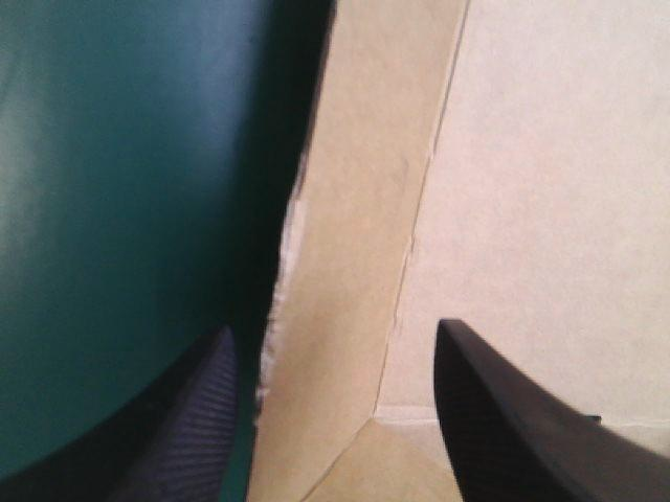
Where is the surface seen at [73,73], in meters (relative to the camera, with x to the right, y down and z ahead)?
(-0.083, -0.049, 0.170)

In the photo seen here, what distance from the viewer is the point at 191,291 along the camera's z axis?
190mm

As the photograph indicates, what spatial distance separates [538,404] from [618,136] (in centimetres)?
19.7

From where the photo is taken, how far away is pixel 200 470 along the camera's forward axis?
0.299 feet

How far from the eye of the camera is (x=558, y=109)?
226mm

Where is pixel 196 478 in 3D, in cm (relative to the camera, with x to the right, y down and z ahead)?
(-2.3, 4.3, 8.8)

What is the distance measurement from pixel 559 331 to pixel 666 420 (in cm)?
9.3

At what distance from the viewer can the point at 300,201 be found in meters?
0.123

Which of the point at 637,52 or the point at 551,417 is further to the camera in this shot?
the point at 637,52

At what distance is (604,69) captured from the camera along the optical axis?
22.9 centimetres

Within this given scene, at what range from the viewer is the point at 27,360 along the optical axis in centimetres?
17.8

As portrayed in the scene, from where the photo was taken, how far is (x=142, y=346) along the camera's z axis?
188mm

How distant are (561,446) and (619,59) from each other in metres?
0.213

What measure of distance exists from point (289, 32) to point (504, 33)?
89 millimetres

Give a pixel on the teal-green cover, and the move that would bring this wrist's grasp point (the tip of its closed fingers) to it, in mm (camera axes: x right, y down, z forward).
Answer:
[105,157], offset (-77, -54, 55)

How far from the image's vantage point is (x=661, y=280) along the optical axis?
25.9cm

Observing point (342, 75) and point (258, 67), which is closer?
point (342, 75)
